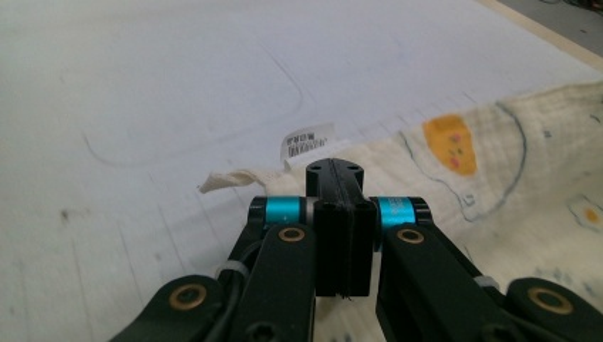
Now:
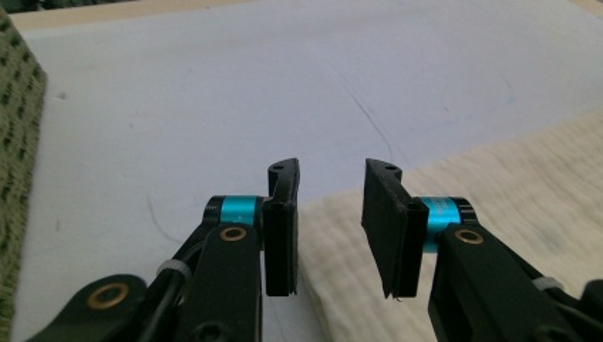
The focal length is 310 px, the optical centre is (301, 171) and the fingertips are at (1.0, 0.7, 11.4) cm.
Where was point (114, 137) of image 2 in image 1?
[46, 90]
